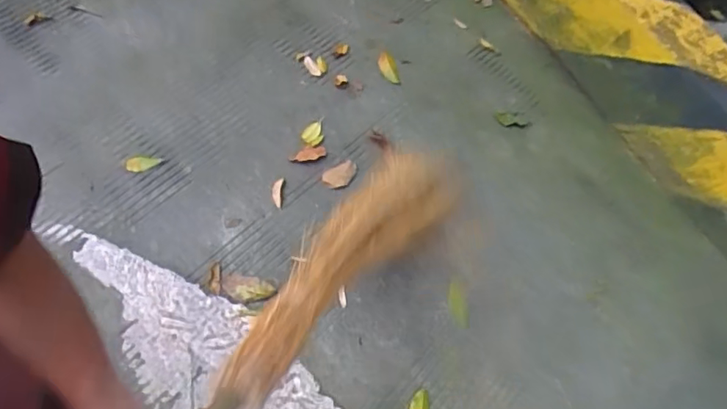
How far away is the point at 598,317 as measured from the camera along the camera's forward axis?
1535 millimetres

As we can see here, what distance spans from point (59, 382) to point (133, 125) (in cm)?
106.9

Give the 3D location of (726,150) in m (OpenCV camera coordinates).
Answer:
(1.019, -0.153, 1.575)

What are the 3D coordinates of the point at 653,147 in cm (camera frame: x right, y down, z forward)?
(90.1, -17.9, 173.2)

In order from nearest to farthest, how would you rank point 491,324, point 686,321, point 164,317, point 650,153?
point 164,317
point 491,324
point 686,321
point 650,153

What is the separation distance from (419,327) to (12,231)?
107.1cm

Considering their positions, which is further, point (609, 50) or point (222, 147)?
point (609, 50)

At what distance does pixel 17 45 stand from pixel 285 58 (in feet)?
2.329

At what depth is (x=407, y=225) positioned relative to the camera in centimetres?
131.0

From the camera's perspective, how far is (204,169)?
1.394 m

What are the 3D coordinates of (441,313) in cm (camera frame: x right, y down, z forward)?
(18.7, 26.0, 134.3)

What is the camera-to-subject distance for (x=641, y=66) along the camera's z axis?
68.23 inches

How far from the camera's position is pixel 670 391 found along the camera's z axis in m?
1.475

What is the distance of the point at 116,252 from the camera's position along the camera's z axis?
124.7 centimetres

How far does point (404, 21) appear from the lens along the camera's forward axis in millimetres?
1799

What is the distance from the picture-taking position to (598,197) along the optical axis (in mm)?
1678

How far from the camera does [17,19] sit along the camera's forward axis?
54.67 inches

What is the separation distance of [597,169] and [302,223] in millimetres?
956

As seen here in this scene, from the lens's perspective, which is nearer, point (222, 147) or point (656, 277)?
point (222, 147)

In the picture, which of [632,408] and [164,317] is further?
[632,408]

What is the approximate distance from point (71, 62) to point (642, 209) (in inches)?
66.90

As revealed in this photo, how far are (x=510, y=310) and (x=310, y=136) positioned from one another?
698mm

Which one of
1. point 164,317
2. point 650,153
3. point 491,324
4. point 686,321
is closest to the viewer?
point 164,317
